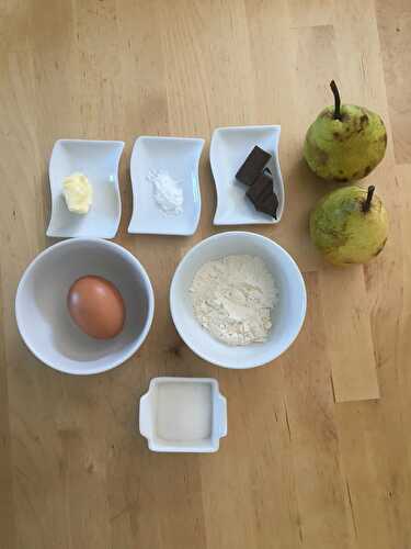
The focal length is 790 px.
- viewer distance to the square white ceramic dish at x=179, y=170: 740 mm
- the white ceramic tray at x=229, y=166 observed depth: 738 mm
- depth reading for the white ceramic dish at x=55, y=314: 693 mm
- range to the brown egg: 663 mm
